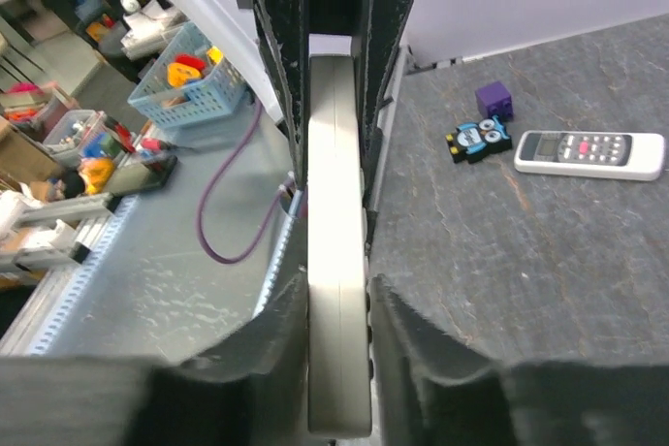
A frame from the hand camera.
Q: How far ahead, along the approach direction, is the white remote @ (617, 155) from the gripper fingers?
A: 9.4 inches more.
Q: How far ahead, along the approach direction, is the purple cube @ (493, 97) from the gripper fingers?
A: 14.5 inches more.
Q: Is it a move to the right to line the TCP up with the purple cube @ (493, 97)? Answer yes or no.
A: yes
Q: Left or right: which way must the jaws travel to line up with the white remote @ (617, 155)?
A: Right, that's it.
